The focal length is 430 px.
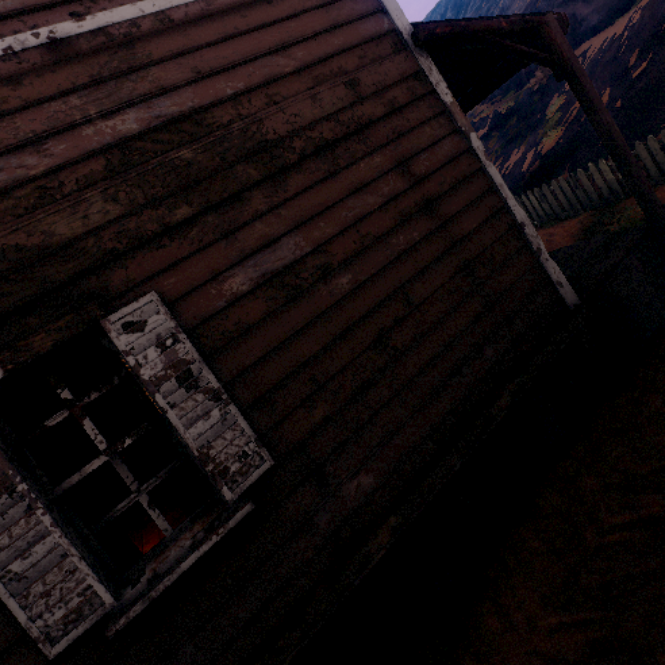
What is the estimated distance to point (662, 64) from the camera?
10.4m

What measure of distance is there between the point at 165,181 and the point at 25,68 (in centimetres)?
106

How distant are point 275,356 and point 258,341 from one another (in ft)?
0.52

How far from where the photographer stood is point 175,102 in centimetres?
292

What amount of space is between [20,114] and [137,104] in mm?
691

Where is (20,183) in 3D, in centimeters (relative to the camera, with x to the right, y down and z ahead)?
(-188, -90, 249)

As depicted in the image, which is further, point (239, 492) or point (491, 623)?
point (491, 623)

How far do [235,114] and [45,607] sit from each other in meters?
3.27

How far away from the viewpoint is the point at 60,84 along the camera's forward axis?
8.60 feet

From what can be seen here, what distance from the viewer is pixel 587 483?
146 inches

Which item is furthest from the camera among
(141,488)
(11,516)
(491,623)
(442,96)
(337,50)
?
(442,96)

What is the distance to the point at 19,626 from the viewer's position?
235 centimetres

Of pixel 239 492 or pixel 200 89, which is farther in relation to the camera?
pixel 200 89

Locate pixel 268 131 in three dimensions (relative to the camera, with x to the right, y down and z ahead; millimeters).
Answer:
(-494, -1544, 3186)

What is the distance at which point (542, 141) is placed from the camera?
14631 mm

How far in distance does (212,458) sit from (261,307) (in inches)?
40.8

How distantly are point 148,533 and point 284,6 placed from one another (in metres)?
6.51

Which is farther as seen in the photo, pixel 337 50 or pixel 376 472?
pixel 337 50

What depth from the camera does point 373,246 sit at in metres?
3.50

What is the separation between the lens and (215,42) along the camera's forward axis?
3.09 m

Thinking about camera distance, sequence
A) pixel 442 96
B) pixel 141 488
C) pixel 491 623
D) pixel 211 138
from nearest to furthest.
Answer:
1. pixel 141 488
2. pixel 211 138
3. pixel 491 623
4. pixel 442 96

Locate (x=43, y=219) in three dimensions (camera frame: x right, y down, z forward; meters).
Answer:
(-1.75, -0.69, 2.53)

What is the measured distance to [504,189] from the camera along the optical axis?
4145 millimetres
